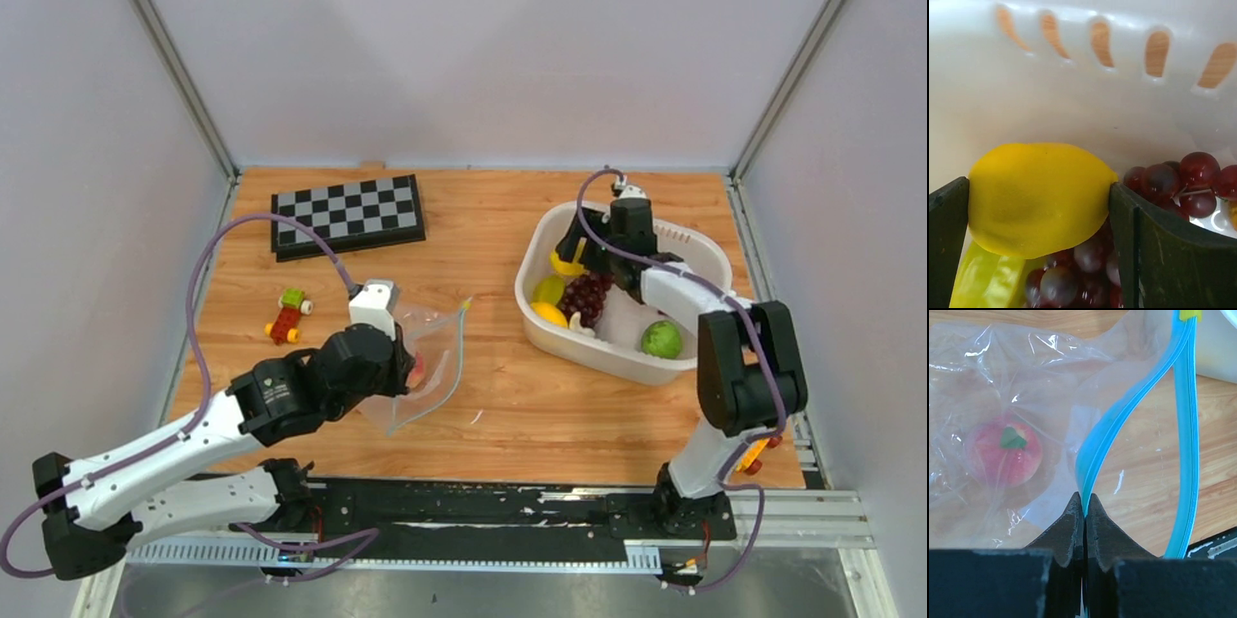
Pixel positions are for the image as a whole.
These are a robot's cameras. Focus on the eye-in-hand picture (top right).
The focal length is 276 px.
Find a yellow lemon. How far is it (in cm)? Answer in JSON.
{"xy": [1038, 205], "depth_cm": 13.1}
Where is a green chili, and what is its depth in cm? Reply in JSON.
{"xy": [987, 279], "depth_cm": 17.6}
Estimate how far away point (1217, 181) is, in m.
0.152
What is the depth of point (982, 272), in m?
0.177
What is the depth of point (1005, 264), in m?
0.175
